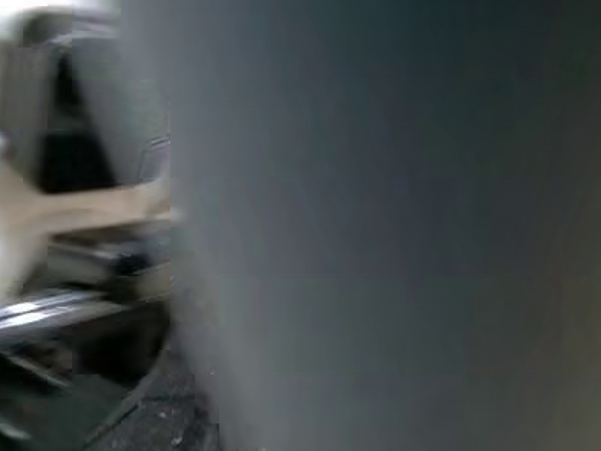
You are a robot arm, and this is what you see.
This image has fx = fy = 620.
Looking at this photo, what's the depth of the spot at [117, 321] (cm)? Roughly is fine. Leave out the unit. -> 15
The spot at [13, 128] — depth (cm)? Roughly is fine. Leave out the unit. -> 14
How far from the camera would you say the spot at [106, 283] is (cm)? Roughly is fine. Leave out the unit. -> 15
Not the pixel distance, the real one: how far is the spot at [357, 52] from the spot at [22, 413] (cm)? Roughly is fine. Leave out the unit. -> 11
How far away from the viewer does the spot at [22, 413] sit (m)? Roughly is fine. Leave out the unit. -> 0.12
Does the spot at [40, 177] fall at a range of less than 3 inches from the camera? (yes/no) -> no
